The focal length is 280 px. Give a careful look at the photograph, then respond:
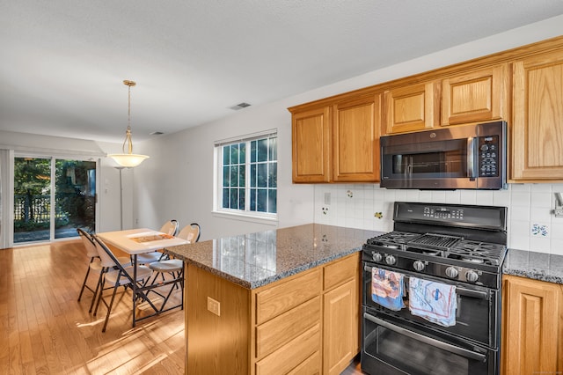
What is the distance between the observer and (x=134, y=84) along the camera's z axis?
2924mm

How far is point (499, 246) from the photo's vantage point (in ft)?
6.10

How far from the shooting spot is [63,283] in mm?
3730

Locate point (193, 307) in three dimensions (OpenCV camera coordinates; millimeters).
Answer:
(-526, 721, 1653)

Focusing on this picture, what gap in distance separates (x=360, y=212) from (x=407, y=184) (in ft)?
2.31

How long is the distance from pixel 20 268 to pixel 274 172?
4289 mm

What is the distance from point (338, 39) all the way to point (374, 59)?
19.7 inches

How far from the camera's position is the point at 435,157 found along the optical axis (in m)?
1.96

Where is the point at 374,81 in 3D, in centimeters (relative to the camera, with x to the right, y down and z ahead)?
(88, -100, 260)

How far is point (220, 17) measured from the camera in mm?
1780

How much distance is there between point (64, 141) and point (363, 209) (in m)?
6.70

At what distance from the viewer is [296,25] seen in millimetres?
1860

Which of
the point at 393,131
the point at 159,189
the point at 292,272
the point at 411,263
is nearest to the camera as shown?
the point at 292,272

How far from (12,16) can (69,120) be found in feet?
10.7

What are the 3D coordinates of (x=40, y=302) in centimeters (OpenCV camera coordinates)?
(-271, 129, 310)

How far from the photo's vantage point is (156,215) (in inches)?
243

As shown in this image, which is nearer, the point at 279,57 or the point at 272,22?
the point at 272,22

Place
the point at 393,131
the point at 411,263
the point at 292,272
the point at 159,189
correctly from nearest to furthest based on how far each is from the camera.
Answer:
the point at 292,272 → the point at 411,263 → the point at 393,131 → the point at 159,189

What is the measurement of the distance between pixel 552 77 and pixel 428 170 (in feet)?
2.64

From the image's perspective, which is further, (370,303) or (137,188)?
(137,188)

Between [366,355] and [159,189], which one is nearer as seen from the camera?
[366,355]

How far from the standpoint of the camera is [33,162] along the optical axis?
5.91 meters

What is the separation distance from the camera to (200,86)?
9.98 ft
